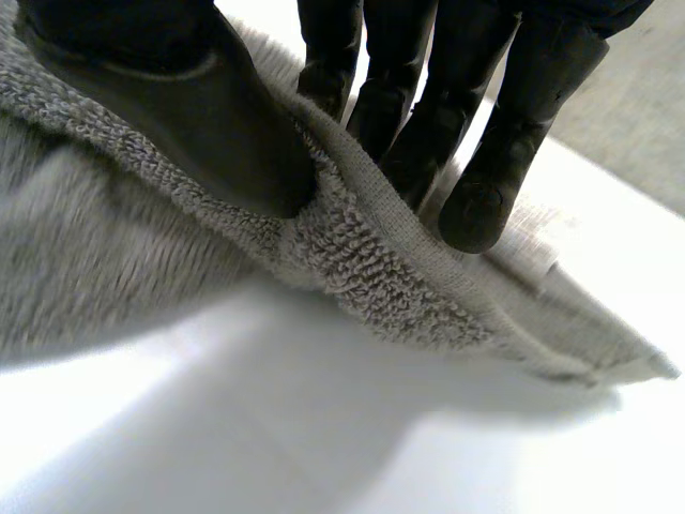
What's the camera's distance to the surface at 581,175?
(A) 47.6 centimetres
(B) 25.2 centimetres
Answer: (A) 47.6 centimetres
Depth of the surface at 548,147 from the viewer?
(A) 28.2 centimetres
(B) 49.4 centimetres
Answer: (B) 49.4 centimetres
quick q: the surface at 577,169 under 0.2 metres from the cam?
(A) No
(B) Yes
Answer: (A) No
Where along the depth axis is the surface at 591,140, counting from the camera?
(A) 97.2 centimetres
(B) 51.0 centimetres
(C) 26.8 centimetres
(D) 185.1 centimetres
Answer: (B) 51.0 centimetres
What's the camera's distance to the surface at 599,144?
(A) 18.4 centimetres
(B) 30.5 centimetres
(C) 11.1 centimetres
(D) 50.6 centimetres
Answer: (D) 50.6 centimetres
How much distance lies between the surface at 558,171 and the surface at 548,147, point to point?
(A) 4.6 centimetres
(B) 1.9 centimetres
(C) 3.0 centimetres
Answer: (A) 4.6 centimetres
